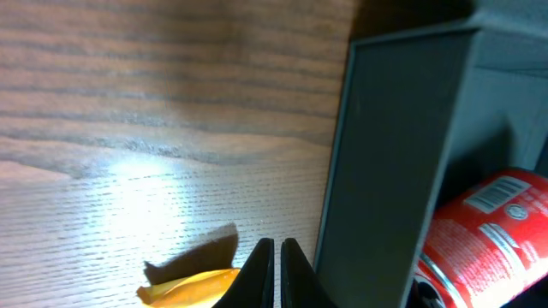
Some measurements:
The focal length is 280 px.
Going 10 centimetres along the direction the fingers point: short of the can at [484, 256] still? Answer: no
If I wanted my jaws lined up with the can at [484, 256], how far would I slide sideways? Give it in cm. No need to be exact. Don't use digits. Answer: right twelve centimetres
Vertical misalignment, gripper frame, to the can at [484, 256]: how much and which way? Give it in cm. No need to be exact. Don't use digits. Answer: down five centimetres
